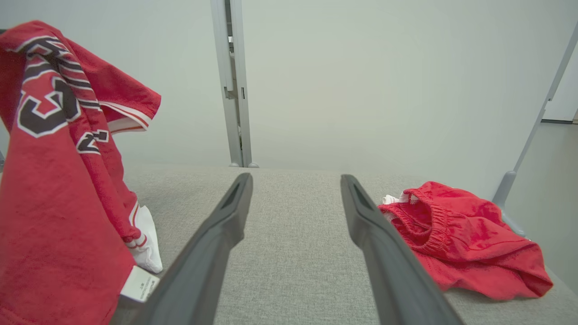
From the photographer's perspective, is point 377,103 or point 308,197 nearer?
point 308,197

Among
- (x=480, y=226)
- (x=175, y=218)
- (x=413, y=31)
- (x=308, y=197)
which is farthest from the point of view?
(x=413, y=31)

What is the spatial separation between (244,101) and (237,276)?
0.585 metres

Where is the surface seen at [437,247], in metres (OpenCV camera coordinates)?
(0.162, 0.093, 0.236)

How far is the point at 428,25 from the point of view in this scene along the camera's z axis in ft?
1.998

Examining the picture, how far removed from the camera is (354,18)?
0.612 metres

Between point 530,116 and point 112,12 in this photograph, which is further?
point 530,116

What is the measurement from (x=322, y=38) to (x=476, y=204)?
559mm

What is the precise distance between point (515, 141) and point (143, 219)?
107.5 centimetres

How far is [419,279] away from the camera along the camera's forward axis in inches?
2.29

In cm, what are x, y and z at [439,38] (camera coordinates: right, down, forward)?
(43.6, -35.4, 62.0)

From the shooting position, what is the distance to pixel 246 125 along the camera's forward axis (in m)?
0.759

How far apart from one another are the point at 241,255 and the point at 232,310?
0.206 ft

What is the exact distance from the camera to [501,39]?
61.0 cm

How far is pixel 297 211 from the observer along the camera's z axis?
1.129ft

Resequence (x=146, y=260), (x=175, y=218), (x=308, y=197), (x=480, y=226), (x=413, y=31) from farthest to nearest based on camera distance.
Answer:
(x=413, y=31) > (x=308, y=197) > (x=175, y=218) > (x=480, y=226) > (x=146, y=260)

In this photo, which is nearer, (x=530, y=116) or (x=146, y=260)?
(x=146, y=260)

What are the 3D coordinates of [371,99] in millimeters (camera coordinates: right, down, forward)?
(264, -197, 702)

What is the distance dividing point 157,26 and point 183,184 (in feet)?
1.742

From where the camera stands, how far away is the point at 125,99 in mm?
258

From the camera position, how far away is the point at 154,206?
35.0 cm

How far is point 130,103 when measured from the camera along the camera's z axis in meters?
0.261

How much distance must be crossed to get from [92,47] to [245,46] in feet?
1.598
